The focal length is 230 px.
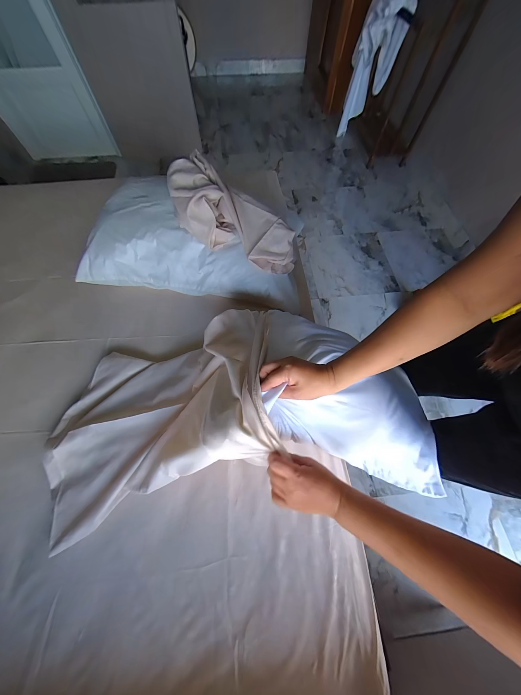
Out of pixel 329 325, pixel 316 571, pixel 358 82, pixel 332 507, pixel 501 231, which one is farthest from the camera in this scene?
pixel 358 82

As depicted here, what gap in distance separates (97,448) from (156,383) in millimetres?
179

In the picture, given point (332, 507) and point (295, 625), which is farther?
point (295, 625)

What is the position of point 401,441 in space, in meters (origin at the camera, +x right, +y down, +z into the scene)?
(0.292, 0.194, 0.483)

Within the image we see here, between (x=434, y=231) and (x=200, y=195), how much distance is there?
175.8cm

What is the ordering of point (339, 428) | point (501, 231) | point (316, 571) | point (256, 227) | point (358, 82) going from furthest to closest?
1. point (358, 82)
2. point (256, 227)
3. point (316, 571)
4. point (339, 428)
5. point (501, 231)

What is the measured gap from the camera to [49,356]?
0.638 meters

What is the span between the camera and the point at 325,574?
455 mm

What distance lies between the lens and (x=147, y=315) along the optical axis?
0.694m

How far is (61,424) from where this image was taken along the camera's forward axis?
1.756ft

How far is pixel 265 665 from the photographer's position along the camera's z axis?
0.410 metres

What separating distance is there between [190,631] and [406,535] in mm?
437

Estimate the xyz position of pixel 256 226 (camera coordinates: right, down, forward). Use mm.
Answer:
(-12, -330, 636)

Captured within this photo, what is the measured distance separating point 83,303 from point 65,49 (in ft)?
7.280

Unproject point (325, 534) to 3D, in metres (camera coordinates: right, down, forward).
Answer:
(0.137, 0.393, 0.492)

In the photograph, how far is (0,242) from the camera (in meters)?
0.849

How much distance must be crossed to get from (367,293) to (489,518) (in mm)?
1165

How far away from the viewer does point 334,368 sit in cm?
36.1

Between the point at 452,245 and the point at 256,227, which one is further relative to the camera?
the point at 452,245

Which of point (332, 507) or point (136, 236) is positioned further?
point (136, 236)

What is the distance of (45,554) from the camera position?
464mm

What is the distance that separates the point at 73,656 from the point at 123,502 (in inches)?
9.09

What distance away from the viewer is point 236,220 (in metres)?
0.643
